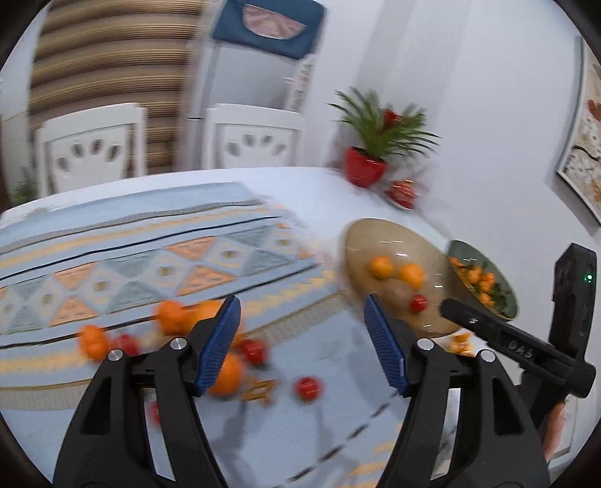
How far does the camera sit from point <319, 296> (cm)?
32.7 centimetres
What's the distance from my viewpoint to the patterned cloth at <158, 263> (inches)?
11.0 inches
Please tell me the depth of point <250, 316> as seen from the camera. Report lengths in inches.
10.7 inches
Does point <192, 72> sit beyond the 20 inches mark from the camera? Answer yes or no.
yes
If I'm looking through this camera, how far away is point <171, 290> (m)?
0.258 metres
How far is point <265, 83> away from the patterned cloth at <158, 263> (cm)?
107.5 centimetres
